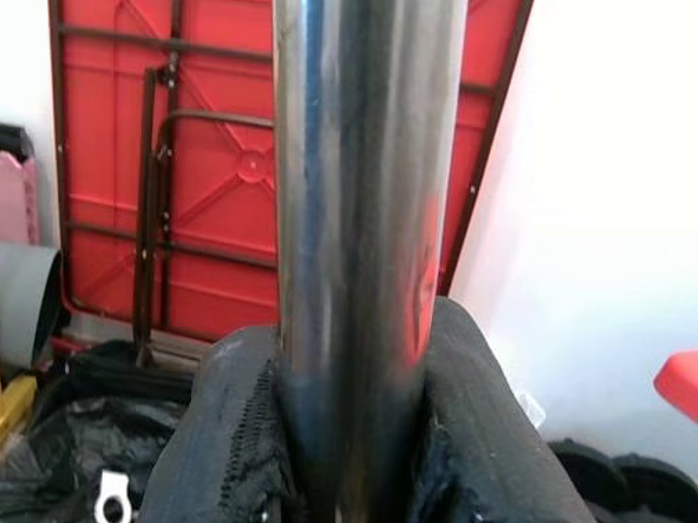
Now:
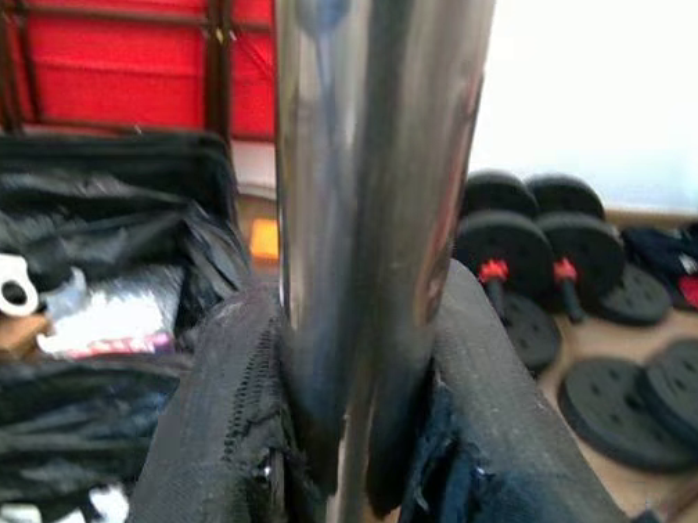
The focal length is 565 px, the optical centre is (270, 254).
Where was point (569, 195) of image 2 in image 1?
[665, 487]
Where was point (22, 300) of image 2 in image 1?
[118, 517]
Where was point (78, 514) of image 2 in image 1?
out of view
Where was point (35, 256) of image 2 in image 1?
[137, 475]
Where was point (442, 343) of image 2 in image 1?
on the gripper
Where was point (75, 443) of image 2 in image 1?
out of view
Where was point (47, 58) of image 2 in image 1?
[181, 283]
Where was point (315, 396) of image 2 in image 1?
on the gripper
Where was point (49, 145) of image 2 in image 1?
[167, 380]
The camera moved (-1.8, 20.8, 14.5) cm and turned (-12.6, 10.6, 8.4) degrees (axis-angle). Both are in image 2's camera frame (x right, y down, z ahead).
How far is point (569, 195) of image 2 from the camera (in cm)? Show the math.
Same point in image 1: (665, 487)
Lens distortion: small
With the camera's turn undone = (665, 487) rotated by (12.6, -10.6, -8.4) degrees = (528, 293)
Disparity in y = 293 - 195 = 98 px
Pixels from centre = 293 - 254 = 39 px
Depth = (focal length * move down - pixels from centre * move ahead) / disparity = (565 * 20.8 - 39 * 14.5) / 98 = (11752 - 565.5) / 98 = 11186.5 / 98 = 114.1 cm
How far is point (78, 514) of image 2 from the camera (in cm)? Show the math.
Same point in image 1: out of view, so can't triangulate
Depth by eye ≈ 69.3 cm
